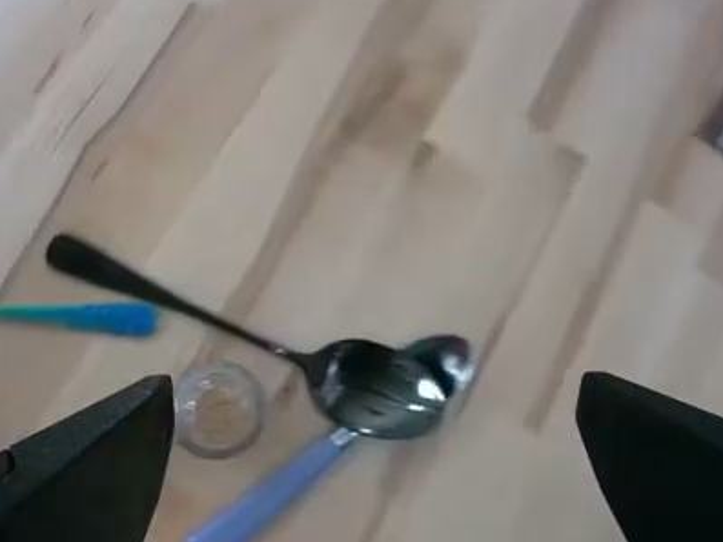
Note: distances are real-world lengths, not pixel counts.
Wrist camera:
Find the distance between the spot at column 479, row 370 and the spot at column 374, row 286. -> 7.1 cm
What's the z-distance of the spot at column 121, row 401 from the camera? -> 8.9 cm
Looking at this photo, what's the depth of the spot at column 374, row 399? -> 27.8 cm
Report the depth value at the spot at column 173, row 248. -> 28.8 cm
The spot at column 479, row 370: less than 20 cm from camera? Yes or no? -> no
